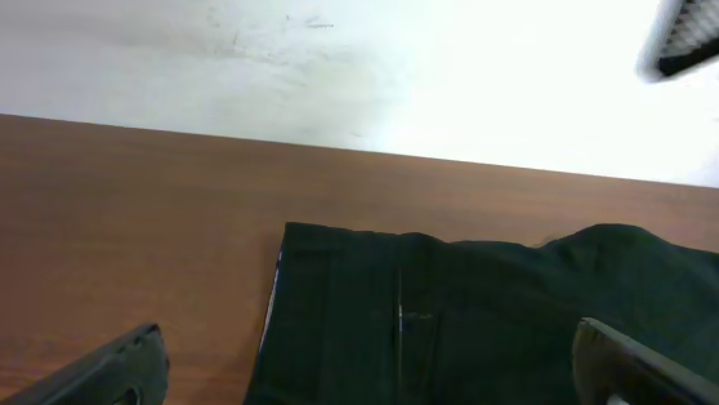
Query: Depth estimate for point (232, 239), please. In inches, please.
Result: Roughly 16.5 in.
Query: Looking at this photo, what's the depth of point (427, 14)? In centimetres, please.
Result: Roughly 55.8 cm.
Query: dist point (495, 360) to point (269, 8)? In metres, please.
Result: Roughly 0.498 m.
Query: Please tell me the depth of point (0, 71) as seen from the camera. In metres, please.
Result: Roughly 0.584 m.
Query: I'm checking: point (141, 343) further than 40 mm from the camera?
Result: Yes.
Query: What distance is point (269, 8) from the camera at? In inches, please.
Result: Roughly 21.8 in.
